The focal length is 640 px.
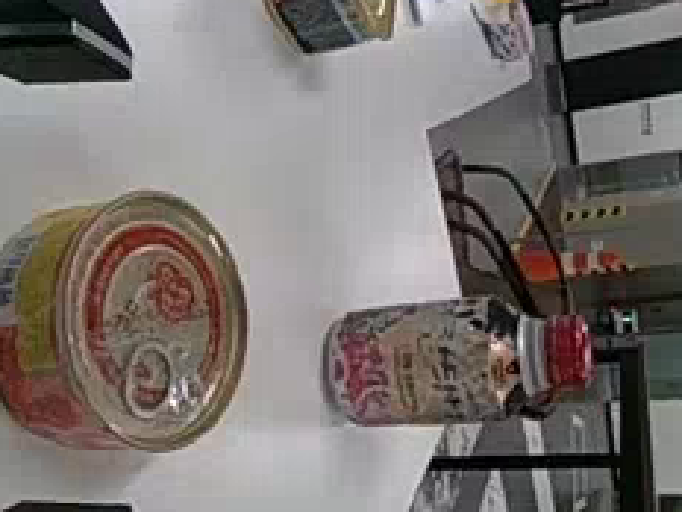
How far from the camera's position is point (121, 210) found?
186 millimetres

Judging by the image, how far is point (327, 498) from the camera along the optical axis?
1.059 feet

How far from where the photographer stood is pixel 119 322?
0.180 meters

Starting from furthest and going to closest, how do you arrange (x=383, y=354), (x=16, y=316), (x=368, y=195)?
(x=368, y=195) > (x=383, y=354) > (x=16, y=316)

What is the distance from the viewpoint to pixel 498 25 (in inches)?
54.99

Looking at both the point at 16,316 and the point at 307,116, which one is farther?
the point at 307,116

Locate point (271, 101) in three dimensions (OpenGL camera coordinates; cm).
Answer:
(-3.2, 7.6, -32.5)

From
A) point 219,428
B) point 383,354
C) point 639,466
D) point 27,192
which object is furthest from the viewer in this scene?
point 639,466

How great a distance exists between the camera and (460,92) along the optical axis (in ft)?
3.528

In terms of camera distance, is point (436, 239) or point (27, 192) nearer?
point (27, 192)

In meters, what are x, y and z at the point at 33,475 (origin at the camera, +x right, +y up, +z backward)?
(-0.083, -0.060, -0.183)

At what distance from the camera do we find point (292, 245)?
0.324m

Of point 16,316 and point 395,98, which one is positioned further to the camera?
point 395,98

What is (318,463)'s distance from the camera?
12.57 inches

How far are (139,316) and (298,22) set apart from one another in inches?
8.10

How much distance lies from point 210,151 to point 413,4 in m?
0.705

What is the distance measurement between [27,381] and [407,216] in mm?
345

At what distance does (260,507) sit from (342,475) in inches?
3.00

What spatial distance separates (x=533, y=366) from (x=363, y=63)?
0.789 ft

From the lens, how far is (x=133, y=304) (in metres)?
0.186

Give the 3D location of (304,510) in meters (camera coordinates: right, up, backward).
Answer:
(-0.017, -0.120, -0.301)

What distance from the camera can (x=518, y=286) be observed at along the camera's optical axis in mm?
1614

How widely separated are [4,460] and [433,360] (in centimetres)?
18.7
